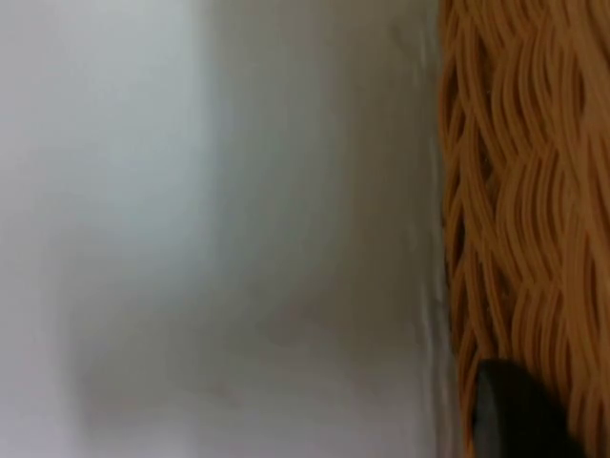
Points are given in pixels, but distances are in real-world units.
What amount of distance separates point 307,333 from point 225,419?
2.8 cm

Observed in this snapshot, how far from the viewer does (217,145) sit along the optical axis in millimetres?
139

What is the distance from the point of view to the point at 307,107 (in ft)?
0.491

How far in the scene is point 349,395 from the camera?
0.153 meters

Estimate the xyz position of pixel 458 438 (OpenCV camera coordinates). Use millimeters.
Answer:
(40, 53, 157)

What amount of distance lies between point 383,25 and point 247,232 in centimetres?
6.8

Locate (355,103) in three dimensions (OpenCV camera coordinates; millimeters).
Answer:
(13, -36, 156)

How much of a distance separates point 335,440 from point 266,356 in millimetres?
30

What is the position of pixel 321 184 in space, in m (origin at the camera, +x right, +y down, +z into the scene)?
(0.003, -0.014, 0.151)

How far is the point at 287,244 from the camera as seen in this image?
0.482 ft

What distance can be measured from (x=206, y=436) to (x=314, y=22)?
10.5cm

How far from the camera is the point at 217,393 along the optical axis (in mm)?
138

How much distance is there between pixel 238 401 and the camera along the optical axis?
0.140 meters

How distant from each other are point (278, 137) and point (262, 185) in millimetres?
13

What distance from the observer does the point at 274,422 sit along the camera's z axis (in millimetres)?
144

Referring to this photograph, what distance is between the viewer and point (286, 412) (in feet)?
0.479

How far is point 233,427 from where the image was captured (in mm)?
140

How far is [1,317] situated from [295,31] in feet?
0.310
